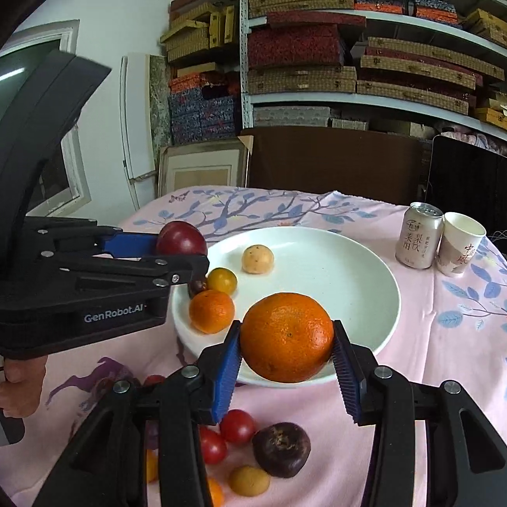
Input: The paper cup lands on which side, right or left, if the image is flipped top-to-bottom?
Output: Right.
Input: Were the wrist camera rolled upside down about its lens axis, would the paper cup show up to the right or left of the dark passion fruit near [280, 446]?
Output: Left.
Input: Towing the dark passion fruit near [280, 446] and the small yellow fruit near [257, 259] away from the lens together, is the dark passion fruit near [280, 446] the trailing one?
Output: Yes.
